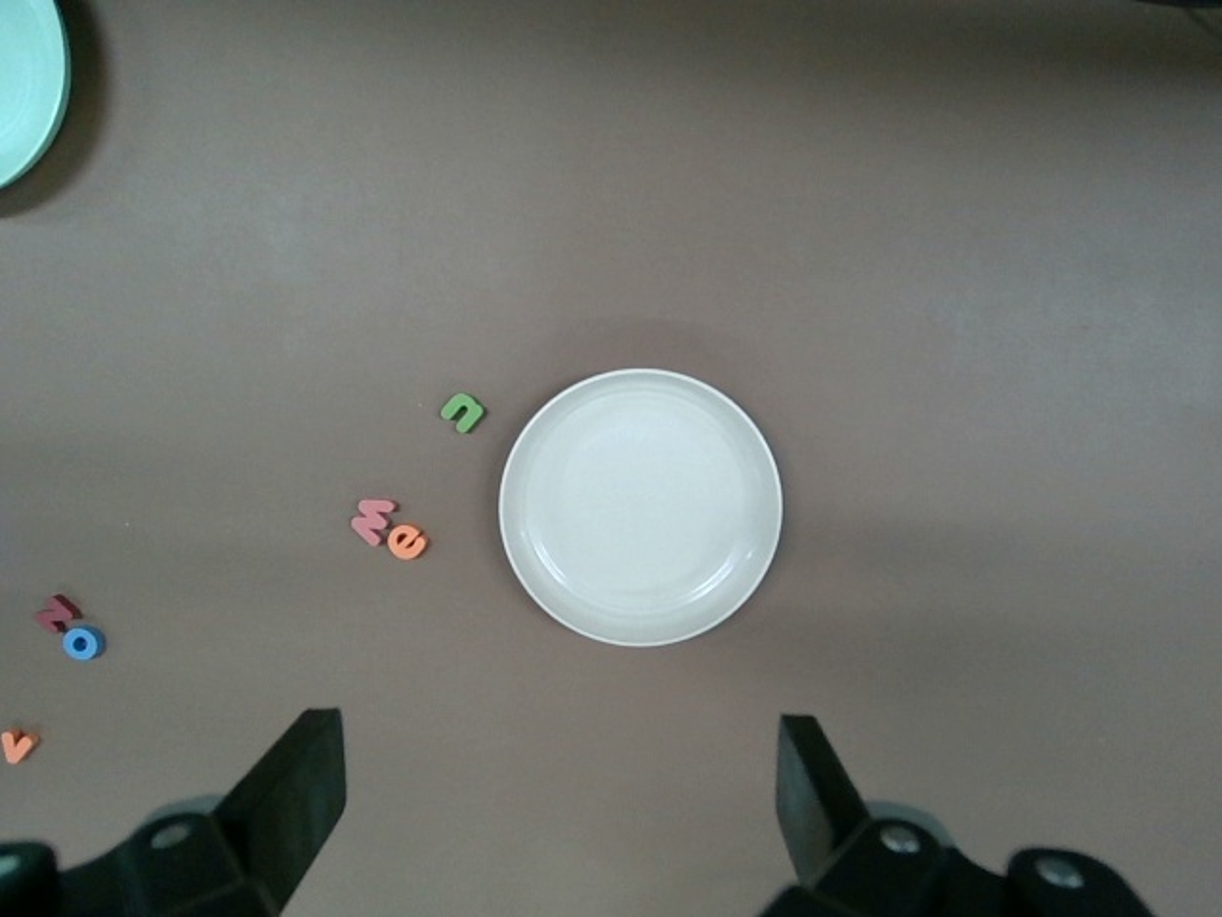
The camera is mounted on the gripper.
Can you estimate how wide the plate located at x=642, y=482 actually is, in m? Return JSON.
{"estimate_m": 0.198}
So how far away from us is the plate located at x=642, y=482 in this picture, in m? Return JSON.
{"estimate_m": 0.534}
